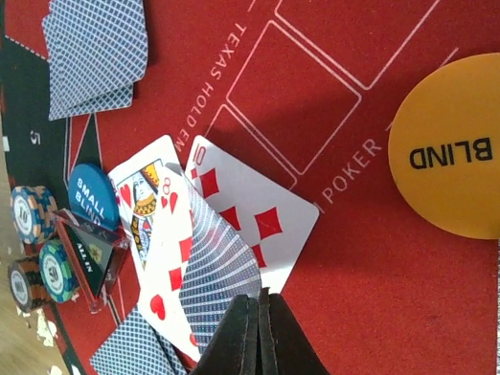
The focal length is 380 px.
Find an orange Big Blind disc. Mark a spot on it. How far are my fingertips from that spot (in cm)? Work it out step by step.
Where the fingertips would meet: at (258, 314), depth ≈ 9.6 cm
Orange Big Blind disc: at (475, 139), depth ≈ 9.7 cm
Ahead = object depth - fingertip depth = 9.7 - 9.6 = 0.1 cm
Right of the fingertips ≈ 5.7 cm
Down from the fingertips ≈ -4.5 cm
Distance = √(ahead² + right² + down²) = √(0.1² + 5.7² + (-4.5)²) = 7.3 cm
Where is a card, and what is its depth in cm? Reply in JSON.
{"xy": [272, 218], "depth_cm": 14.5}
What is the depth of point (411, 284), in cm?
11.7
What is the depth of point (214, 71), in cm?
15.3
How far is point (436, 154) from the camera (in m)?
0.104
